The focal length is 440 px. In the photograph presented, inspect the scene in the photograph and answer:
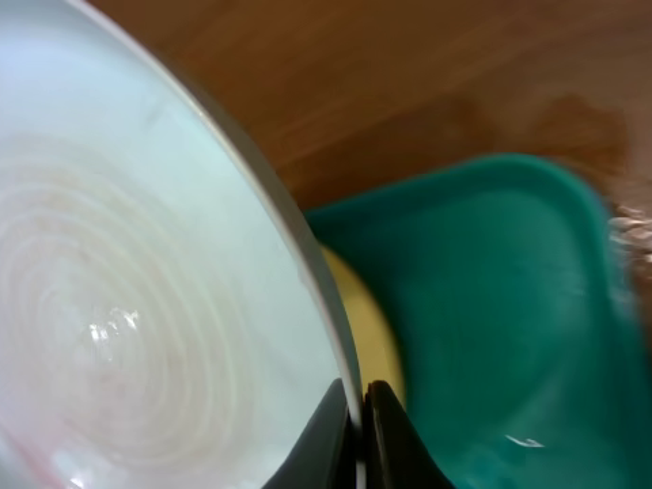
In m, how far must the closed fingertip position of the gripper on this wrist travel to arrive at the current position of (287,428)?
0.024

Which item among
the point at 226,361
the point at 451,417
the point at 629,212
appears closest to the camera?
the point at 226,361

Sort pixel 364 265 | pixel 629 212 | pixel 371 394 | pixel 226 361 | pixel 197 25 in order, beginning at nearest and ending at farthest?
1. pixel 371 394
2. pixel 226 361
3. pixel 629 212
4. pixel 364 265
5. pixel 197 25

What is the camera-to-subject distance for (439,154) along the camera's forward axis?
0.768 ft

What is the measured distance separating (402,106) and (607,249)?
0.436ft

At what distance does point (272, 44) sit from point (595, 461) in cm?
31.6

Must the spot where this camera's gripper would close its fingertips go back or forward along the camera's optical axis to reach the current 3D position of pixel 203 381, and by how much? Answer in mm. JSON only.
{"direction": "forward", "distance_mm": 22}

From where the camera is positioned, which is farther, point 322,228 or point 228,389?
point 322,228

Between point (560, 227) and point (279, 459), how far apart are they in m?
0.154

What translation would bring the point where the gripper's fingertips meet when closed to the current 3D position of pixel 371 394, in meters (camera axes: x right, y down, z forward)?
(0.002, -0.006, -0.012)

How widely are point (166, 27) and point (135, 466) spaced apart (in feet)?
1.213

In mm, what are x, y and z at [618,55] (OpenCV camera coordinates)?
(131, -85, 186)

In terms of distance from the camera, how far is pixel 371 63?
0.267 metres

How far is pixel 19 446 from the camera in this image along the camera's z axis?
0.514ft

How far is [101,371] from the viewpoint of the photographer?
5.15 inches

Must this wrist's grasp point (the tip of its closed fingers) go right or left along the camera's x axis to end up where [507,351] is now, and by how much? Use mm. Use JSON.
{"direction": "right", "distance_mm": 78}

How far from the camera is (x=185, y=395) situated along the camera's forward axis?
0.121 m

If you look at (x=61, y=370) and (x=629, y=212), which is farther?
(x=629, y=212)

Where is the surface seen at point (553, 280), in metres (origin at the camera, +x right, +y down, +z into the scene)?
(0.103, 0.016, 0.191)

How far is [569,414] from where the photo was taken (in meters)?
0.183

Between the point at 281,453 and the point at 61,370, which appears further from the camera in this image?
the point at 61,370

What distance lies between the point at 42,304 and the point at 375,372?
0.158 metres

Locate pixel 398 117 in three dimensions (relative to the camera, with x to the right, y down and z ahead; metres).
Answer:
(0.042, -0.073, 0.251)

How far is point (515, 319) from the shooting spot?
0.655 ft

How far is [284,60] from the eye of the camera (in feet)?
1.022

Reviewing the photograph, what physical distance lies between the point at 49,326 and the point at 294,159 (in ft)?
0.628

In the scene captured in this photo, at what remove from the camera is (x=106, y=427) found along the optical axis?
0.454ft
